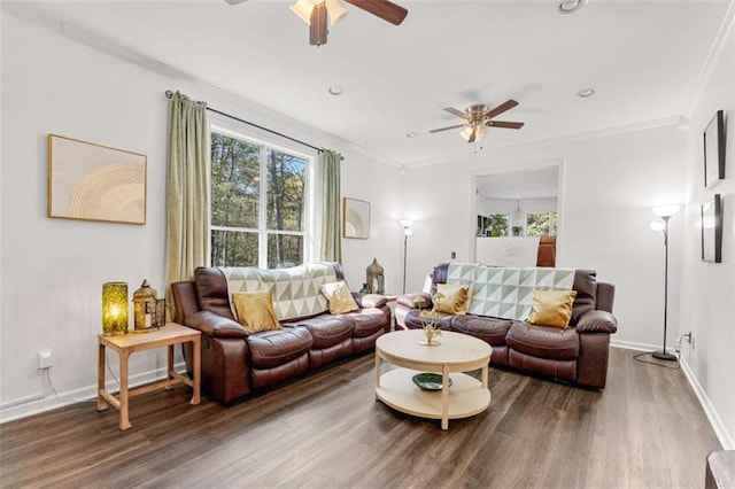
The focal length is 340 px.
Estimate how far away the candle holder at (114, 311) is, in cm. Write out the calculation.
Endpoints: (114, 281), (114, 335)
True size ≈ 39.7 cm
Size in pixels = 335 - 281 = 54 px
Distance from the camera = focal length · true size / size in pixels = 340 · 39.7 / 54 = 250.0 cm
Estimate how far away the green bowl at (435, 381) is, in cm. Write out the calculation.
Endpoints: (411, 380), (452, 383)
True size ≈ 32.9 cm
Size in pixels = √((452 - 411)² + (383 - 380)²) = 41 px
Distance from the camera = focal length · true size / size in pixels = 340 · 32.9 / 41 = 272.8 cm
